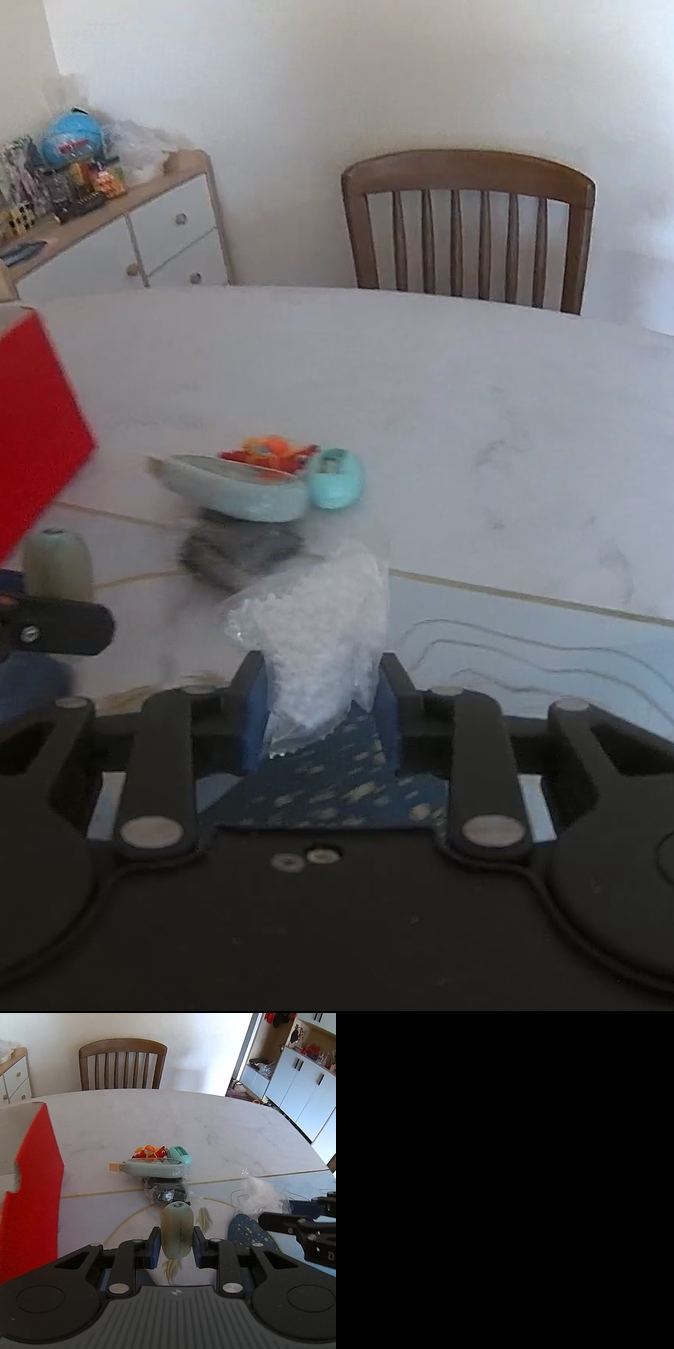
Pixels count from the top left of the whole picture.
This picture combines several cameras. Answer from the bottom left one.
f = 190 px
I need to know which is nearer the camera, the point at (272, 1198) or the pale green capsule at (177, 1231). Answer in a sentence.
For the point at (272, 1198) versus the pale green capsule at (177, 1231), closer to the camera is the pale green capsule at (177, 1231).
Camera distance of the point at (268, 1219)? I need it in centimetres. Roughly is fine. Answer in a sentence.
The z-distance from the camera to the point at (268, 1219) is 16 centimetres.
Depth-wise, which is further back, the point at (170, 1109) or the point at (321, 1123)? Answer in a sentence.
Between the point at (170, 1109) and the point at (321, 1123), the object deeper in the scene is the point at (321, 1123).
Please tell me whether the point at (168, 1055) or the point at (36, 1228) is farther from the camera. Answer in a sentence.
In this photo, of the point at (168, 1055) and the point at (36, 1228), the more distant one is the point at (168, 1055).
